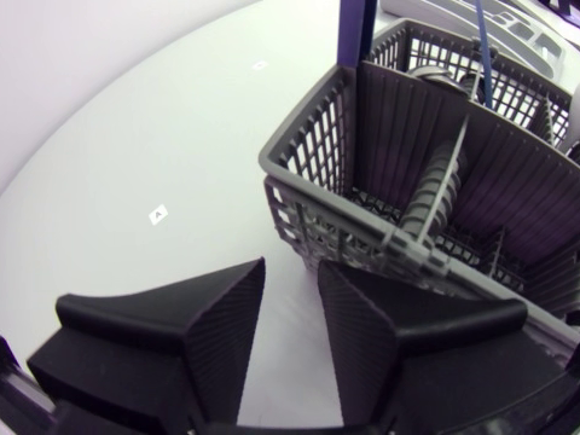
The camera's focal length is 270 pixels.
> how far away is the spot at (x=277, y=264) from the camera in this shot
19.6 cm
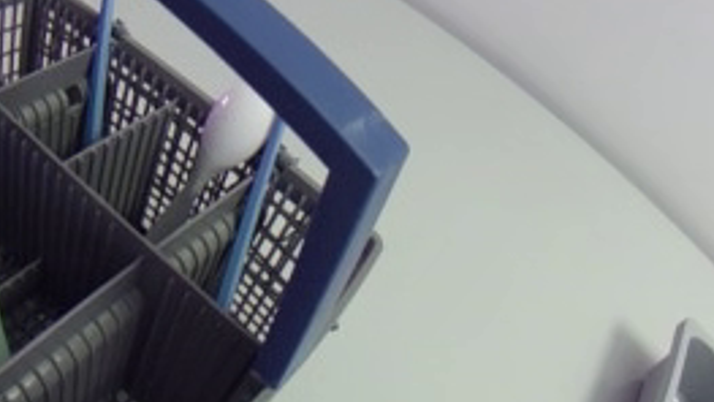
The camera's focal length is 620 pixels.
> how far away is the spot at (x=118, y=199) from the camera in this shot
26.6 cm
